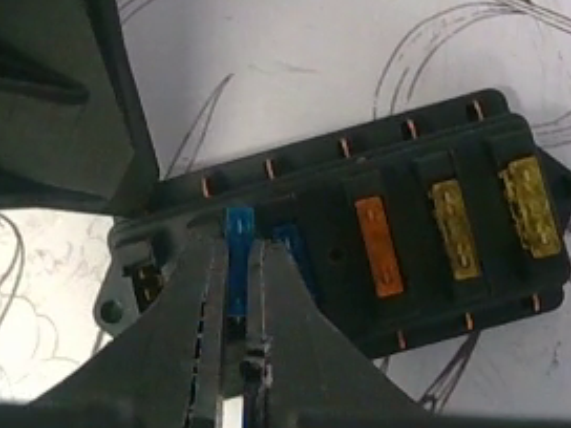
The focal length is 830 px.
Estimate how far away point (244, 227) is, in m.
0.149
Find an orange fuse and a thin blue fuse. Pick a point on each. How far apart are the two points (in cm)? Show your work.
Orange fuse: pixel (376, 236), depth ≈ 17.4 cm
Thin blue fuse: pixel (242, 225), depth ≈ 15.0 cm
Gap in the image plane ≈ 2.8 cm
Depth gap = 17.4 - 15.0 = 2.4 cm
Distance = √(gap in the image plane² + depth gap²) = √(2.8² + 2.4²) = 3.7 cm
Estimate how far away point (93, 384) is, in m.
0.082
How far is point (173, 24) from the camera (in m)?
0.201
